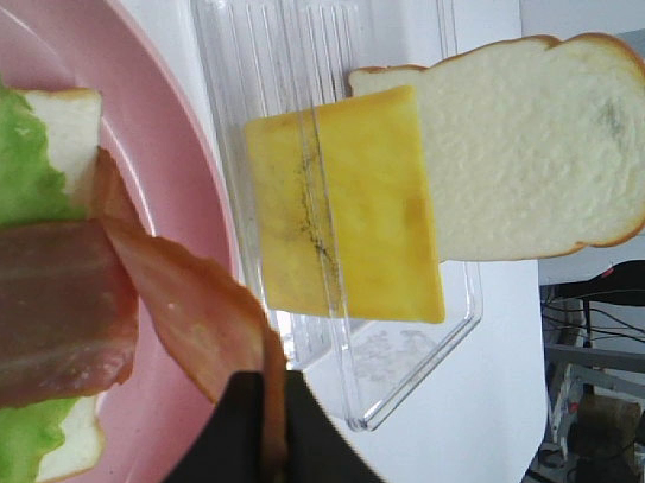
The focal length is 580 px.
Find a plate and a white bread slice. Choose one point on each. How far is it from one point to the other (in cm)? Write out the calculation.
Plate: at (52, 44), depth ≈ 16.3 cm
White bread slice: at (532, 121), depth ≈ 26.2 cm
Gap across the image ≈ 17.8 cm
Depth gap = 26.2 − 16.3 = 9.9 cm
Distance = √(gap across the image² + depth gap²) = √(17.8² + 9.9²) = 20.4 cm
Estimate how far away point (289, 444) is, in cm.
8.8
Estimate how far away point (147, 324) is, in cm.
19.8
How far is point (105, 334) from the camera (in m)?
0.154
